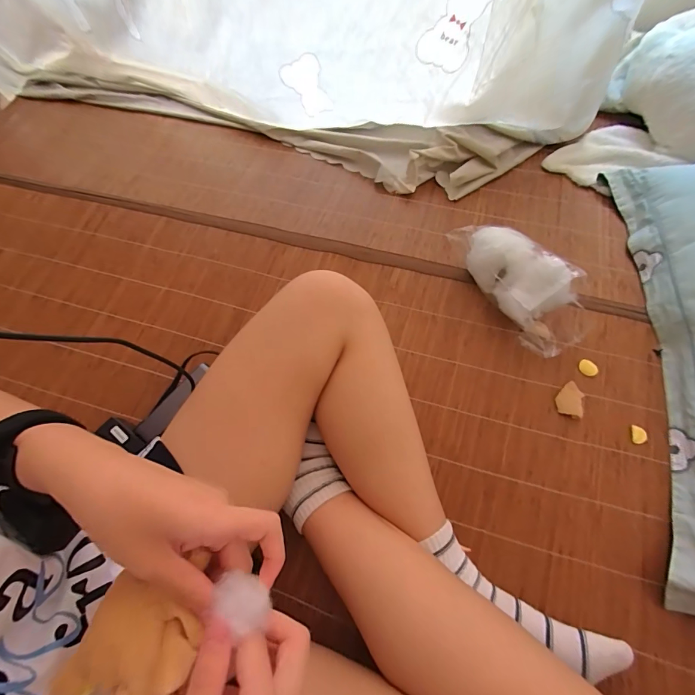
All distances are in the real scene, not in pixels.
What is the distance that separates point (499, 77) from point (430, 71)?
14.1 centimetres

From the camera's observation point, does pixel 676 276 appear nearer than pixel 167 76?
Yes

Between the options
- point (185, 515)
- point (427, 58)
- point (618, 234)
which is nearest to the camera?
point (185, 515)

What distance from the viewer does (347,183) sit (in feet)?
2.312

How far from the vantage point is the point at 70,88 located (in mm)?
868

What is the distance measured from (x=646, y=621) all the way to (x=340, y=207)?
28.53 inches

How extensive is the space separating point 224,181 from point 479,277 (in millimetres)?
538

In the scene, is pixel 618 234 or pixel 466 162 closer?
pixel 618 234

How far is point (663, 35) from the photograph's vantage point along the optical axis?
2.181 ft

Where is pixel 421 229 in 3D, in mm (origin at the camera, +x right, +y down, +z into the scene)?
(136, -214, 647)

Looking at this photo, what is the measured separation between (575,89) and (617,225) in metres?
0.279

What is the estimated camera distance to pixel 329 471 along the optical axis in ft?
1.513

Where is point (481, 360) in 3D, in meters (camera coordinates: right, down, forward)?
(0.202, 0.020, 0.536)

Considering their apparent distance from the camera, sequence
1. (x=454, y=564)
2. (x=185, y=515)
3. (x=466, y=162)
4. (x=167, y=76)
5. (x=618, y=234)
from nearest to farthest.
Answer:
(x=185, y=515), (x=454, y=564), (x=618, y=234), (x=466, y=162), (x=167, y=76)

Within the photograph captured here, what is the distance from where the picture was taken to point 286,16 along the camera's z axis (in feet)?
1.765

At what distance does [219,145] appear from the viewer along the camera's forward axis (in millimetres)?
770

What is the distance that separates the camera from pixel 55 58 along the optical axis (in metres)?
0.859

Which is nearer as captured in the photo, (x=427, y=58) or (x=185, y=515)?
(x=185, y=515)

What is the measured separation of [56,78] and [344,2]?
82.1 cm

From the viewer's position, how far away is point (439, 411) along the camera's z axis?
1.704 feet

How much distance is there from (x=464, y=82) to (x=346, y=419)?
0.601 metres

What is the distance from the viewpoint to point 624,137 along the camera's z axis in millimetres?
696

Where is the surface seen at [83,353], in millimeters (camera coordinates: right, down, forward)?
(-421, 10, 565)
